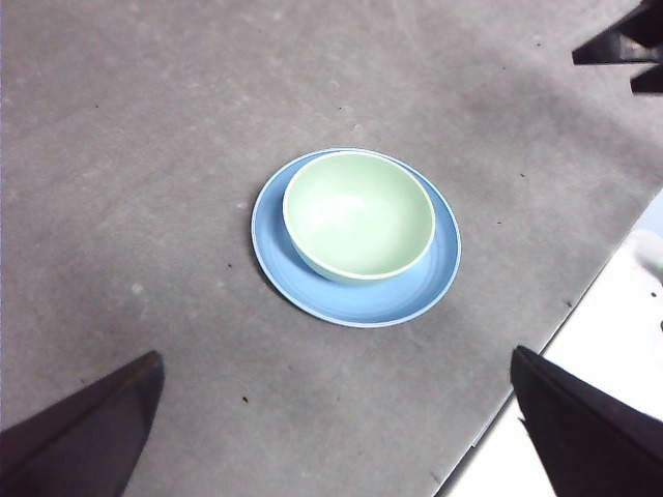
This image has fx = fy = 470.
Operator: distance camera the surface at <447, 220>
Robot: 47 centimeters
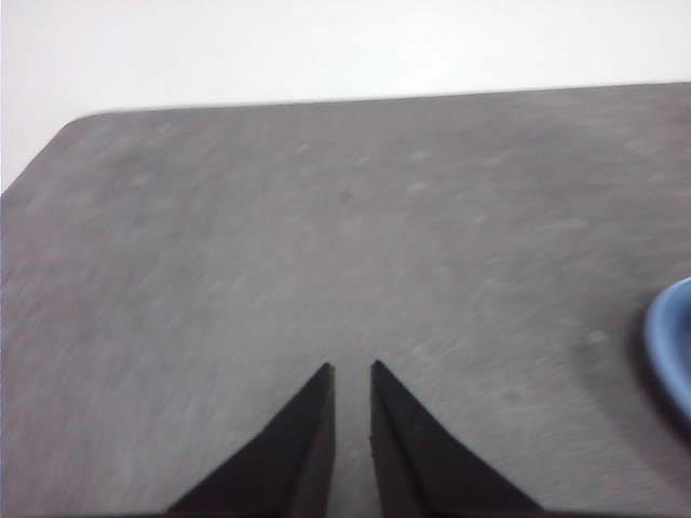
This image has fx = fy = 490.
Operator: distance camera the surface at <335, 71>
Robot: 68 centimeters
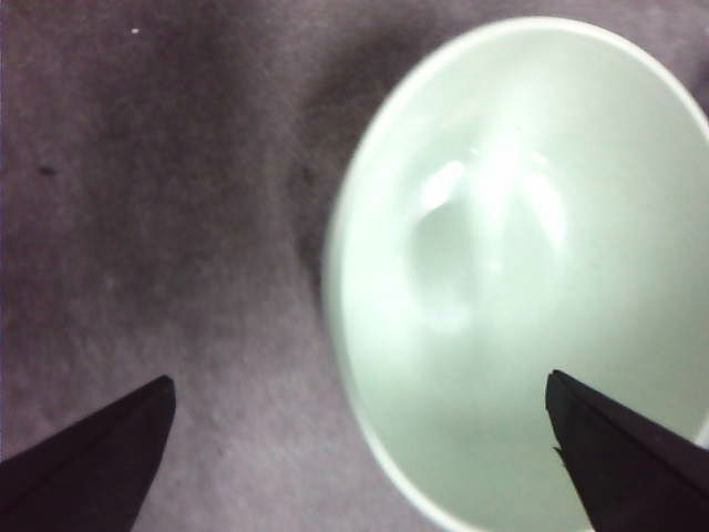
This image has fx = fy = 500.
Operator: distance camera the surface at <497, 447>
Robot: 16 centimeters
